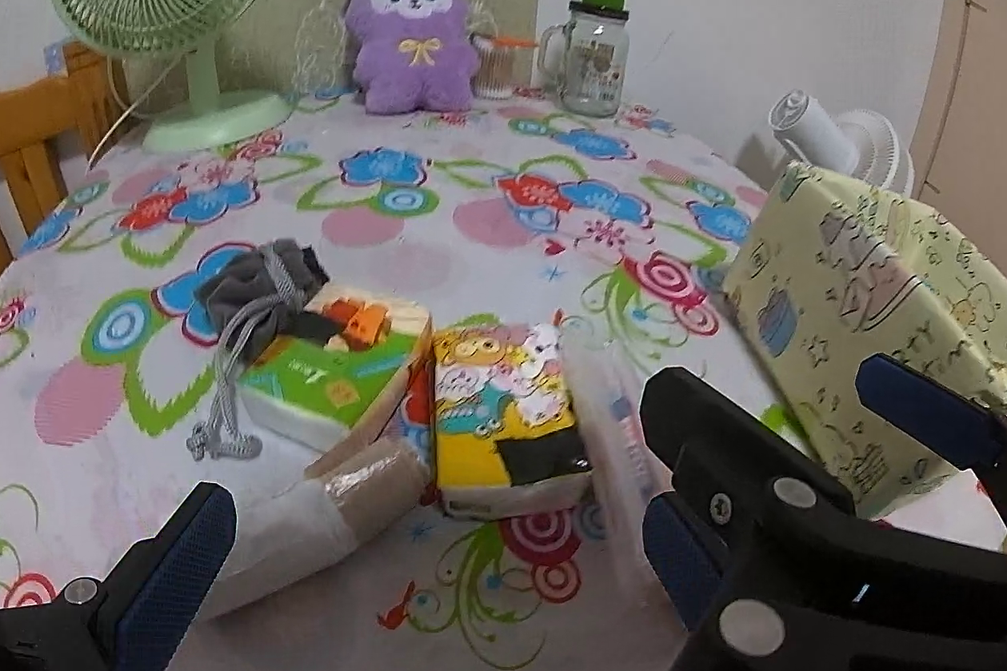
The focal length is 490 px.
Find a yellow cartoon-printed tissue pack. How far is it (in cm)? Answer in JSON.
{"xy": [505, 421], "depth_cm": 17.0}
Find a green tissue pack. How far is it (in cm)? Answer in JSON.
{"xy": [336, 377], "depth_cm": 18.5}
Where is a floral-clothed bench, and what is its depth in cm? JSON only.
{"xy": [352, 629], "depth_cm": 13.7}
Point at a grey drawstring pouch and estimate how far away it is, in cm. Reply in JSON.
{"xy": [260, 289], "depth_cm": 21.2}
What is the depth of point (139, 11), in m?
0.293
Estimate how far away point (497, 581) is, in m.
0.151
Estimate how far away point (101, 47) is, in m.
0.314
